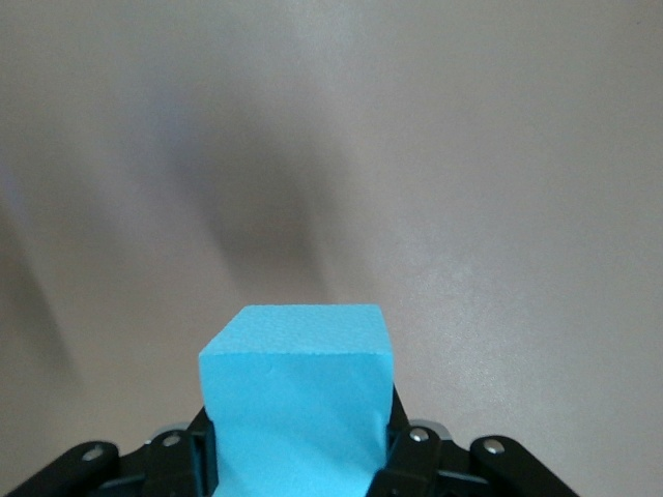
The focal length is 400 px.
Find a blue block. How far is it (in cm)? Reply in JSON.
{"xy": [297, 377], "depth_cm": 11.4}
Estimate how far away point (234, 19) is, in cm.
30.2
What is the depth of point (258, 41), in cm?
30.2
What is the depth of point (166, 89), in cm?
30.8
